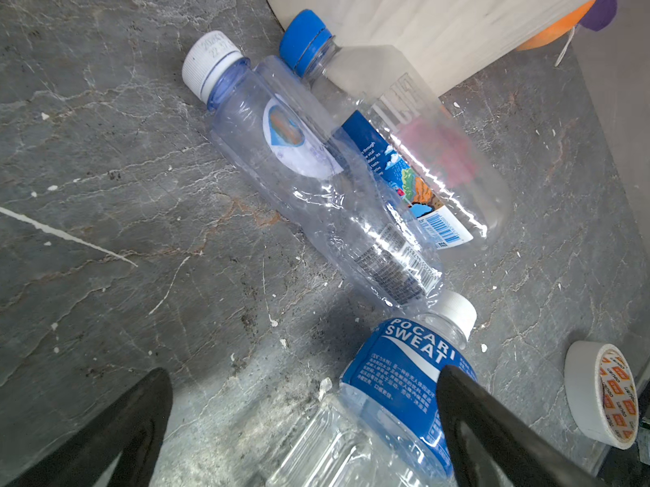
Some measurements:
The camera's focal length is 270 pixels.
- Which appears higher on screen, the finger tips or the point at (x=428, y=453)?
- In the image, the finger tips appear higher than the point at (x=428, y=453).
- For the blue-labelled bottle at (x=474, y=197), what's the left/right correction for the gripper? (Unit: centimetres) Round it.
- Something like 11 centimeters right.
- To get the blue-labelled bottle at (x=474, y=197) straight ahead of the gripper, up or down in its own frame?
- Shift up.
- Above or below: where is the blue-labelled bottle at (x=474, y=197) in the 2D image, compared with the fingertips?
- In the 2D image, the blue-labelled bottle at (x=474, y=197) is above the fingertips.
